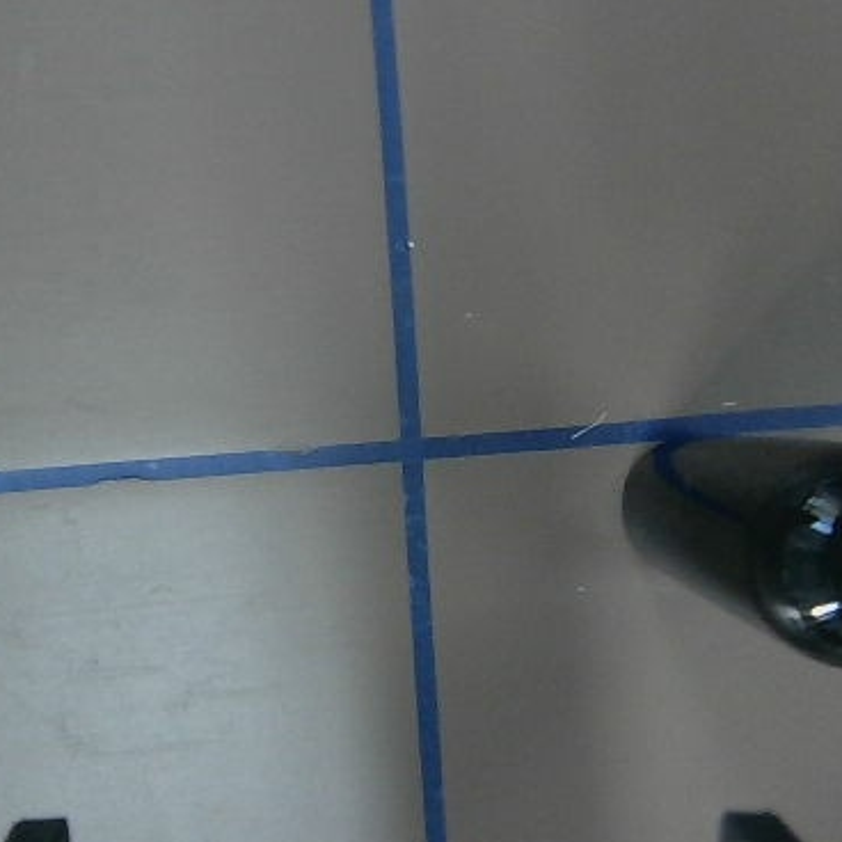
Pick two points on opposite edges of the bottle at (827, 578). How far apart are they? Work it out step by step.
True span ≈ 7.2 cm
Endpoints: (827, 442), (827, 660)
Apparent span = 660 - 442 = 218 px
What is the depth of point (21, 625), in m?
0.49
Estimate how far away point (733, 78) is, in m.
0.47
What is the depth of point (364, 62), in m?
0.47
